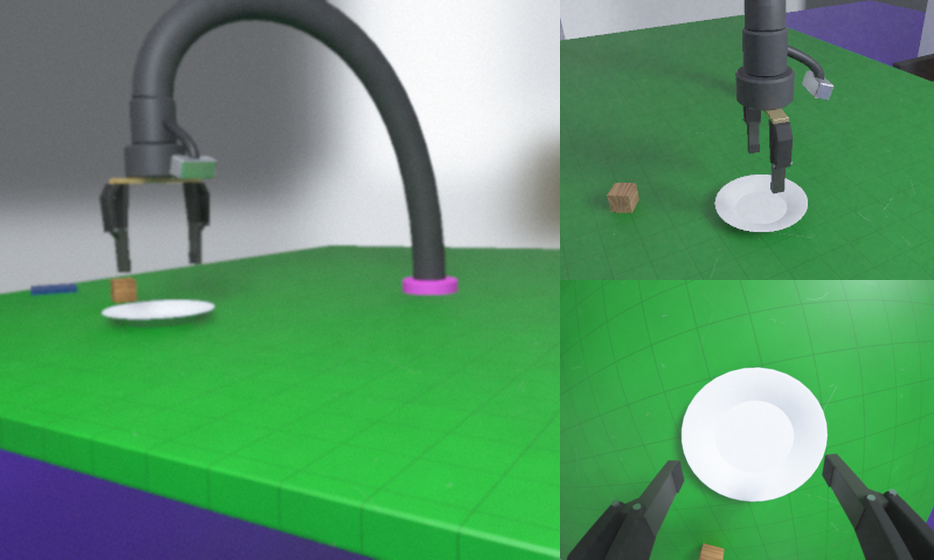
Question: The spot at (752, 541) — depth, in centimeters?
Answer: about 26cm

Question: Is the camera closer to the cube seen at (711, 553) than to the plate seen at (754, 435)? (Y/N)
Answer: N

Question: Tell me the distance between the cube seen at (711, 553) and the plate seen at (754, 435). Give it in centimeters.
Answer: about 21cm

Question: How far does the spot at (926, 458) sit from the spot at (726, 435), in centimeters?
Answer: about 32cm

